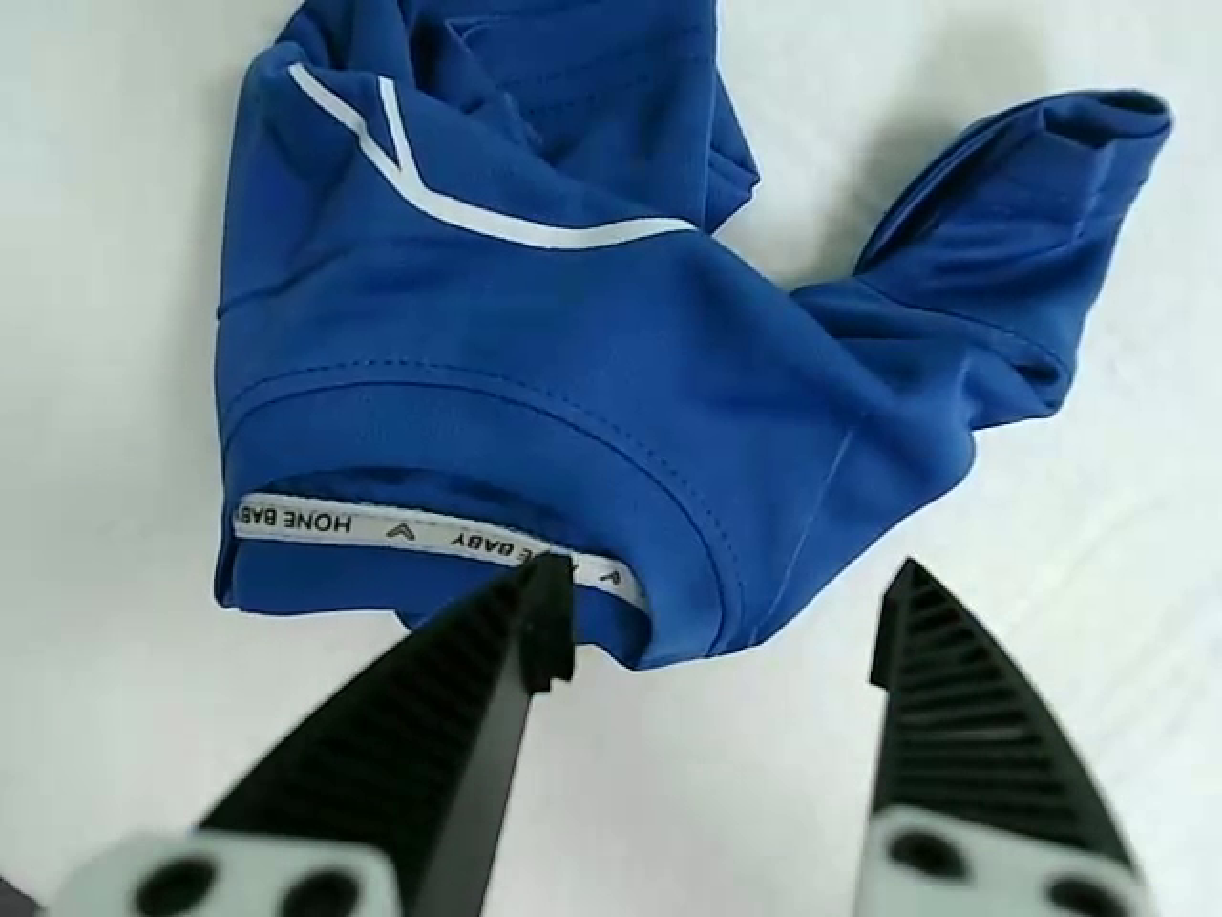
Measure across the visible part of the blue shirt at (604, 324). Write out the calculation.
Actual span ~ 17.9 cm
Edge pixels: (221, 268), (1065, 393)
Span in the image = sqrt((1065 - 221)**2 + (393 - 268)**2) = 853 px
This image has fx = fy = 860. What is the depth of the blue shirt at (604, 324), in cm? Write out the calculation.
Depth = focal length * actual span / span in the image = 860 * 17.9 / 853 = 18.0 cm
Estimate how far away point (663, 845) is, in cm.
22.9
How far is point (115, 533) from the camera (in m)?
0.231
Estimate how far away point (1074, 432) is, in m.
0.201
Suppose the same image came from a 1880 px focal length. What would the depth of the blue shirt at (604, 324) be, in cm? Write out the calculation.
Depth = focal length * actual span / span in the image = 1880 * 17.9 / 853 = 39.5 cm
